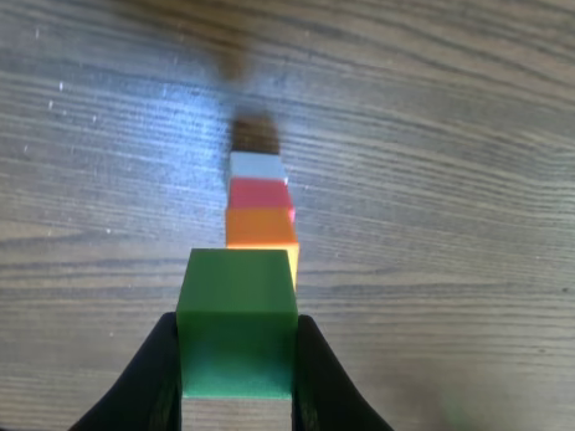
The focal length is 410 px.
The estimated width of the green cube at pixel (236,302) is 2.5cm.
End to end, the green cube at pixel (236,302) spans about 3.5cm.
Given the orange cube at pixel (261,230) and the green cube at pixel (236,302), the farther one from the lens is the orange cube.
